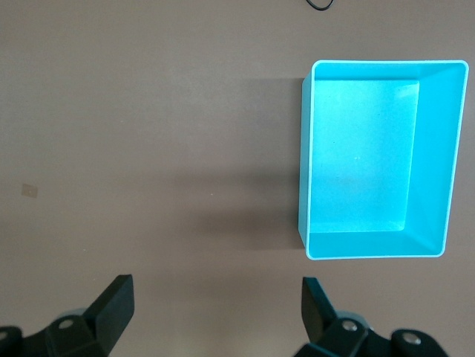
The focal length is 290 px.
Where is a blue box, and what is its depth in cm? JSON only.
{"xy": [381, 120], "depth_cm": 55.4}
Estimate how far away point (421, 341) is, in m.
0.094
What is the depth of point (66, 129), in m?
0.540
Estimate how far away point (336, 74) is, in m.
0.506
